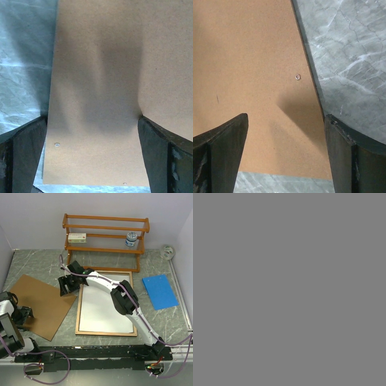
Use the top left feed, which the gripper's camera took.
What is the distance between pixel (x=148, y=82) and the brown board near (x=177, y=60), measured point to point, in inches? 0.9 inches
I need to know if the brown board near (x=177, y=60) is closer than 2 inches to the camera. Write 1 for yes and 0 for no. 0
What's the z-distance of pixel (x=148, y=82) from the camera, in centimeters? 11.8 centimeters, roughly.
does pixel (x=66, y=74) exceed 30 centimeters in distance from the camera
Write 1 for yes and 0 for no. 0
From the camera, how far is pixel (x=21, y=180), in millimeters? About 101 millimeters from the camera.
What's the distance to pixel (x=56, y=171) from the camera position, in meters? Estimated at 0.222 meters.
